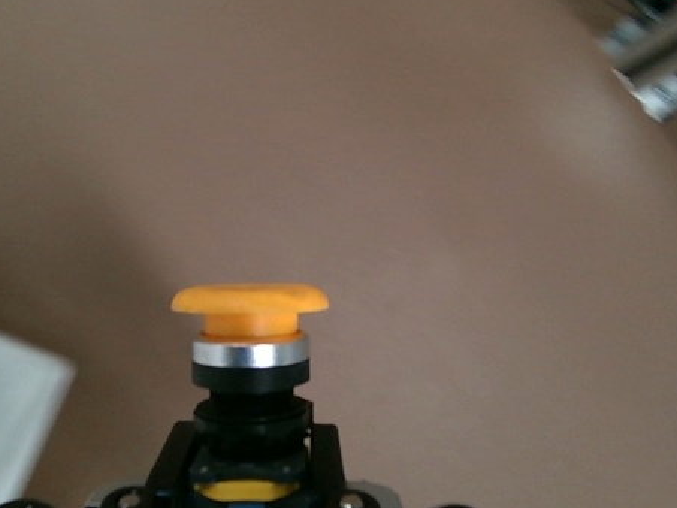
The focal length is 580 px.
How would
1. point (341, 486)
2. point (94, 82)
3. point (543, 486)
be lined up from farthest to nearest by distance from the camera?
point (543, 486) > point (94, 82) > point (341, 486)

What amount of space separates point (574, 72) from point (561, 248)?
5.50 inches

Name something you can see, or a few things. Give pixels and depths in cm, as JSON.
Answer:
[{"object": "orange cap", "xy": [250, 301], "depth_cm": 13.4}]

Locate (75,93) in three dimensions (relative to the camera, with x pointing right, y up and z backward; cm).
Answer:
(-19.3, 11.8, -40.9)

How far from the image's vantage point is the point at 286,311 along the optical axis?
0.448 feet

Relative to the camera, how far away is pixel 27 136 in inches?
15.80

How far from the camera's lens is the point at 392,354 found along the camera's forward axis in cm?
43.4

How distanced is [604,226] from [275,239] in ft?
0.838

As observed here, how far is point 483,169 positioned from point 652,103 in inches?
5.89

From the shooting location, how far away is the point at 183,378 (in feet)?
1.348

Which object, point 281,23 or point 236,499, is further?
point 281,23

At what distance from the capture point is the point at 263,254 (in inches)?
16.69

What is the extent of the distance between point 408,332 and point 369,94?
0.182m

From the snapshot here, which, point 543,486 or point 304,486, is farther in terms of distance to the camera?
point 543,486

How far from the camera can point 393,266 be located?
0.438m

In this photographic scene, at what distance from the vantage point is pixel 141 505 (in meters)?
0.114

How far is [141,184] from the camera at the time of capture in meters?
0.413

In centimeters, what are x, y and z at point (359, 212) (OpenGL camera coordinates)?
(1.5, 3.1, -43.6)
